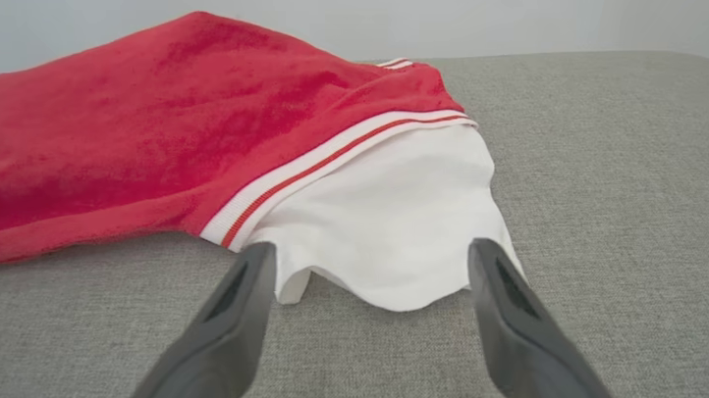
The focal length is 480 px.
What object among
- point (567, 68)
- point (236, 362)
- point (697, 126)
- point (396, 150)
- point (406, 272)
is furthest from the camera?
point (567, 68)

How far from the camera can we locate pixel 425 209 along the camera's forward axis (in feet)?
0.714

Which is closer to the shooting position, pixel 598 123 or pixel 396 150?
pixel 396 150

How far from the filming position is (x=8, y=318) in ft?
0.666

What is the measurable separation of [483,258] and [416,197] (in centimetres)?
12.1

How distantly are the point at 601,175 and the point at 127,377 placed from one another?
0.246 meters

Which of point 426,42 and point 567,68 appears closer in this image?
point 567,68

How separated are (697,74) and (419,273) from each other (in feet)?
1.163

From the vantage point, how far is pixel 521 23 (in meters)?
0.602

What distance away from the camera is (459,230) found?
0.684 ft

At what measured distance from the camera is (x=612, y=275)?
19.7 cm

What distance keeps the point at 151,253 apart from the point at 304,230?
79 mm

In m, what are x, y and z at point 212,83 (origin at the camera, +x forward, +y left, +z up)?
(0.236, 0.067, 0.054)

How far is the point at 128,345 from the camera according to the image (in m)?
0.189

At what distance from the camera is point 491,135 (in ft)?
0.957

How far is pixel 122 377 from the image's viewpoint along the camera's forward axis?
17.9 cm

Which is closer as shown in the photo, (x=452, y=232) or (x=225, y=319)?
(x=225, y=319)

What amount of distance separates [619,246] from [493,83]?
19.1cm

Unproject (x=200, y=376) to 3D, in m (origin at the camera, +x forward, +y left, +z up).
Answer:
(0.074, 0.024, -0.028)

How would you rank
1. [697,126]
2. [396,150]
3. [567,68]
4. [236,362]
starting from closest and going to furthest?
1. [236,362]
2. [396,150]
3. [697,126]
4. [567,68]

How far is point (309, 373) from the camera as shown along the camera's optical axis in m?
0.174

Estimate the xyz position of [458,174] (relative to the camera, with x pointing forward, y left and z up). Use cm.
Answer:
(22.8, -5.0, 1.2)

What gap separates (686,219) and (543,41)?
17.72 inches
